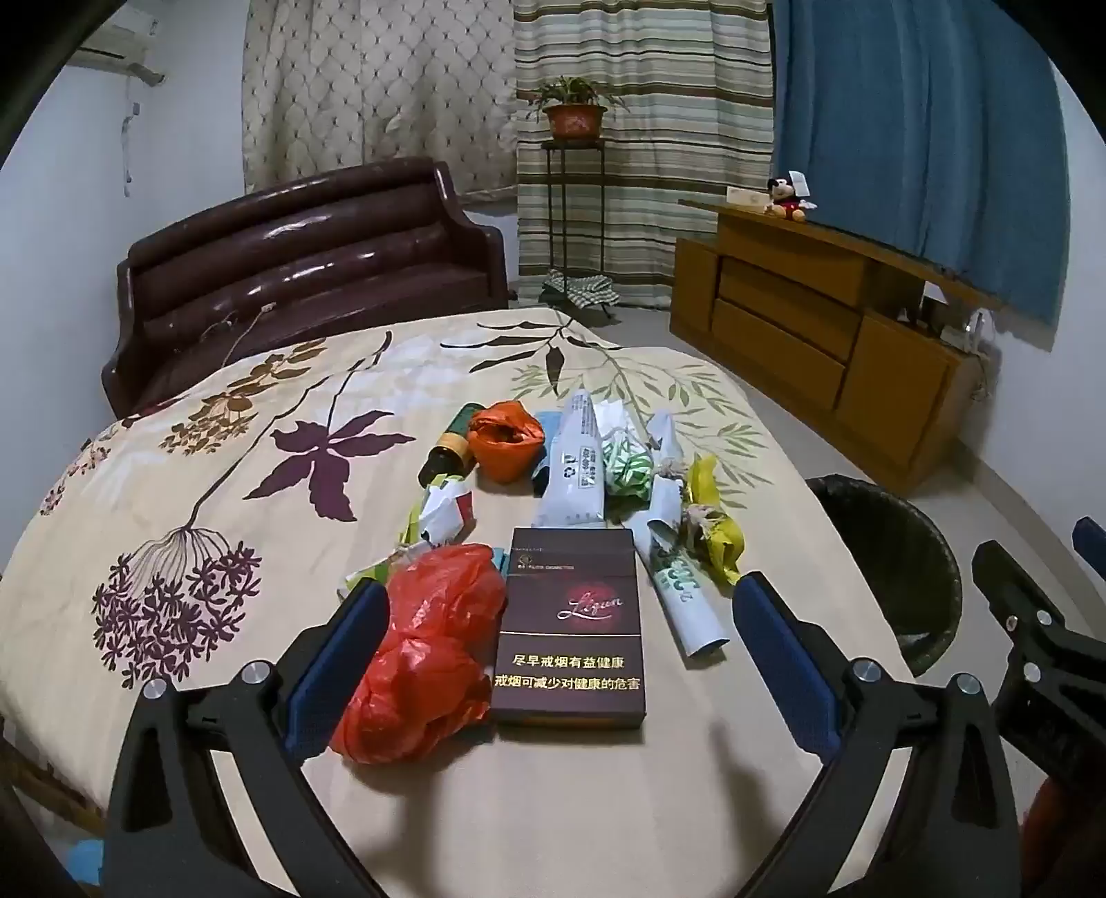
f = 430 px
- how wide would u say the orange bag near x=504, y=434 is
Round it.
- about 0.04 meters
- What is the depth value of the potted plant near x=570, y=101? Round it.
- about 1.39 meters
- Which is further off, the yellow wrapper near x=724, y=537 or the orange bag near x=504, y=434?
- the orange bag
